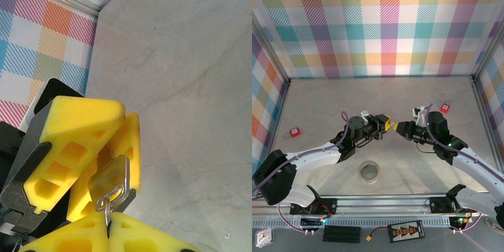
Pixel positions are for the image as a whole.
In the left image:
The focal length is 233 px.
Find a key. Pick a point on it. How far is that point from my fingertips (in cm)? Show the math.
Where the fingertips would meet: at (107, 225), depth ≈ 9.3 cm
Key: at (110, 175), depth ≈ 10.9 cm
Ahead = object depth − fingertip depth = 10.9 − 9.3 = 1.6 cm
Right of the fingertips ≈ 0.1 cm
Down from the fingertips ≈ -1.7 cm
Distance = √(ahead² + right² + down²) = √(1.6² + 0.1² + (-1.7)²) = 2.3 cm
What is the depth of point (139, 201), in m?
0.431
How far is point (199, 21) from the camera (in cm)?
37.6
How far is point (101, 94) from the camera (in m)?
0.645
